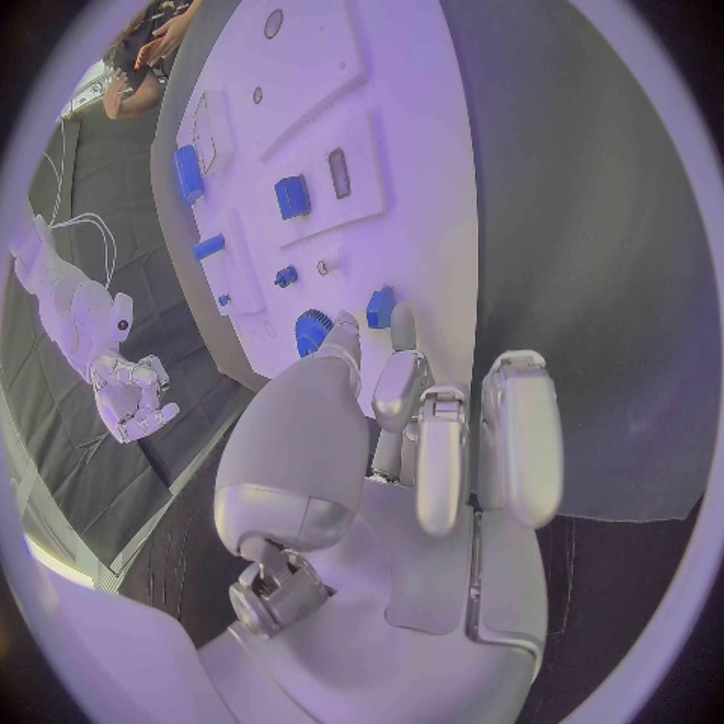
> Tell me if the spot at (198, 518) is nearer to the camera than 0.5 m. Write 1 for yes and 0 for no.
0
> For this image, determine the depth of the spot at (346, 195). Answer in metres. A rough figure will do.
About 0.11 m.
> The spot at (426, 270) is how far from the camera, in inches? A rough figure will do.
About 5 in.
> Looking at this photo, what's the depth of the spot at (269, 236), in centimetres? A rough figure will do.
About 17 cm.
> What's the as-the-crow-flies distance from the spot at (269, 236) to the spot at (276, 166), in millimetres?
About 54 mm.
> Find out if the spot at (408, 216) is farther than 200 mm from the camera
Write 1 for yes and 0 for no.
0
